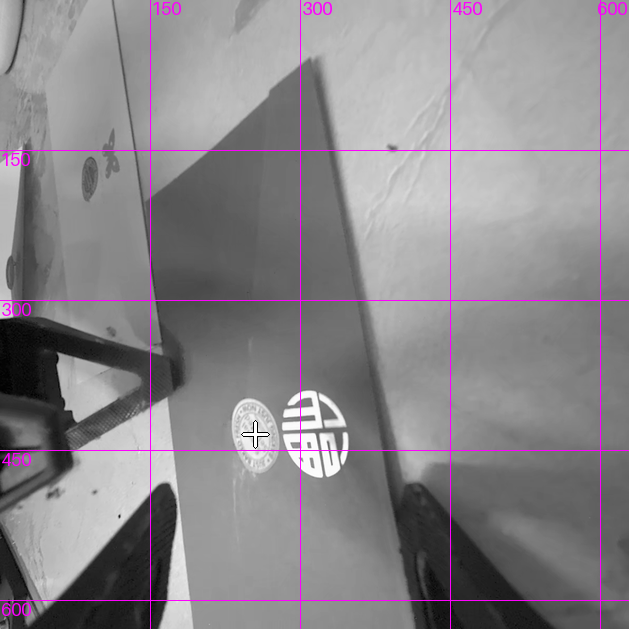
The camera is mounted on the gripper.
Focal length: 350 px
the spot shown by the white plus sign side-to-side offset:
Left: 1.4 cm.
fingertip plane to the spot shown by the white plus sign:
3.8 cm.
